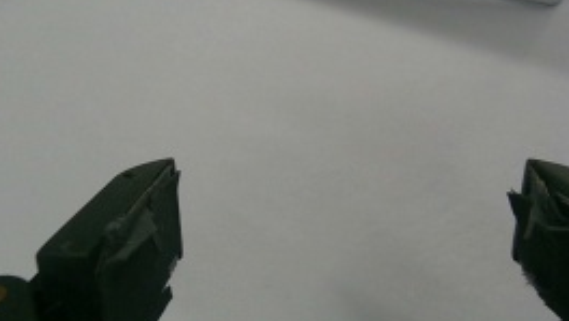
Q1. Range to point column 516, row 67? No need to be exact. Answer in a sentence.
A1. As far as I can tell, point column 516, row 67 is 203 millimeters from the camera.

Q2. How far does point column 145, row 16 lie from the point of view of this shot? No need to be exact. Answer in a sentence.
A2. The range from the camera to point column 145, row 16 is 257 millimeters.

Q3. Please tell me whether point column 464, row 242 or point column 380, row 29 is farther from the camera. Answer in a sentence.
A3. Between point column 464, row 242 and point column 380, row 29, the object deeper in the scene is point column 380, row 29.

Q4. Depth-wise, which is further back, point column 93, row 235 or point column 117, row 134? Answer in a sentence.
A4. When point column 93, row 235 and point column 117, row 134 are compared by camera distance, the farther is point column 117, row 134.

